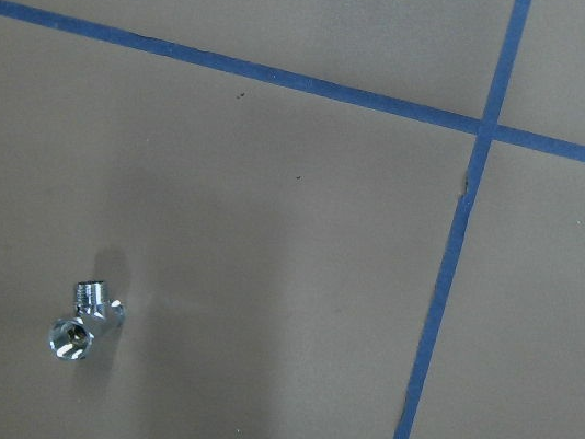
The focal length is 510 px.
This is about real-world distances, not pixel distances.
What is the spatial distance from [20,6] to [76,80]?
0.200ft

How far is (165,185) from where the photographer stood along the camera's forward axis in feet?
1.11

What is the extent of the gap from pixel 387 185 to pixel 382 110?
0.161 ft

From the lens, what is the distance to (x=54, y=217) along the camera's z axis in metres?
0.34

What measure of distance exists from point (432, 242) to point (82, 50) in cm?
26.1

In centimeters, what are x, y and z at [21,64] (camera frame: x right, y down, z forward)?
(-17.9, -10.3, 33.6)

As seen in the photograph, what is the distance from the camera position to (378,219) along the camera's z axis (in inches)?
13.04

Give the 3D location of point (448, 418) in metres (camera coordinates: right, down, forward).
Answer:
(0.104, 0.133, 0.339)

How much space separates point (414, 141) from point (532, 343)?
0.507 ft

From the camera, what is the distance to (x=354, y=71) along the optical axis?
1.067 feet

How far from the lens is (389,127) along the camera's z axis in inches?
12.86

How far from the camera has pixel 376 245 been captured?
333 millimetres

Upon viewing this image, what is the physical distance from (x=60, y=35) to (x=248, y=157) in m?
0.15

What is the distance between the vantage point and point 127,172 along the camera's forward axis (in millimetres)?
338

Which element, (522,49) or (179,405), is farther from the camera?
(179,405)

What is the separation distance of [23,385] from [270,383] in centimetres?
16.9

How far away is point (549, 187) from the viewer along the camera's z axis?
0.32 meters

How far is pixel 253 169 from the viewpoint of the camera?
33.3 centimetres

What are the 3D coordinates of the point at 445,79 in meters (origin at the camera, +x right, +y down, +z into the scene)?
(0.098, -0.090, 0.322)

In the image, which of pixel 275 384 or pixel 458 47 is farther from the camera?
pixel 275 384
